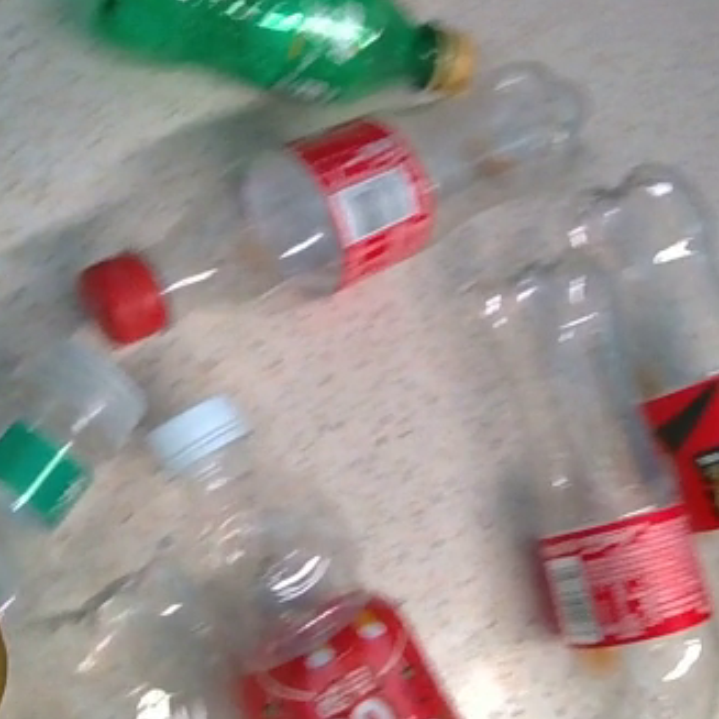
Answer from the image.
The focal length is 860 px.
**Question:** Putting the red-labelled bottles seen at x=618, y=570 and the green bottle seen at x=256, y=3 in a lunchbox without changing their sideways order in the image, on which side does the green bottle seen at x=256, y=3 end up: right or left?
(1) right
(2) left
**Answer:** 2

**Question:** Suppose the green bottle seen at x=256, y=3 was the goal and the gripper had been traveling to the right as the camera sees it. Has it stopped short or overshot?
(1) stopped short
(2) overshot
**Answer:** 2

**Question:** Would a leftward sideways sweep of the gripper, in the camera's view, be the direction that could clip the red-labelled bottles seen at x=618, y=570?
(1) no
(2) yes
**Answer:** 1

